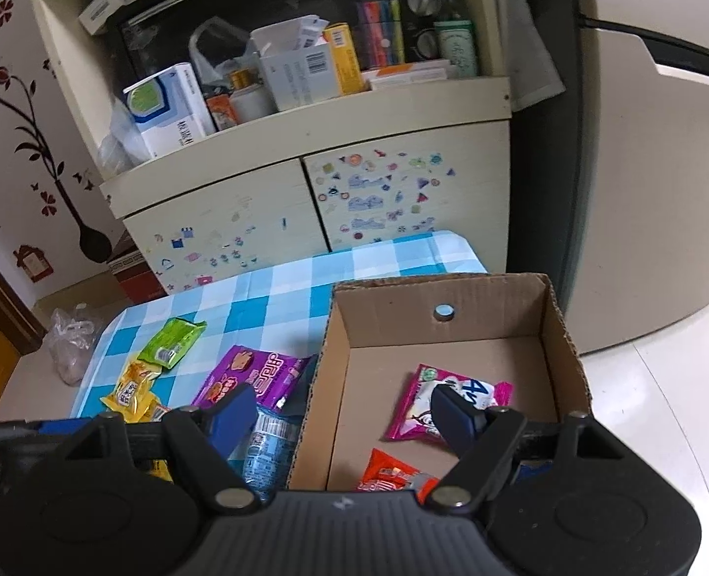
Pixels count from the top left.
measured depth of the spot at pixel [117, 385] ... 38 centimeters
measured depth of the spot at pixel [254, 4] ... 37 centimeters
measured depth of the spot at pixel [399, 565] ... 4 centimeters
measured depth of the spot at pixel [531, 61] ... 38 centimeters
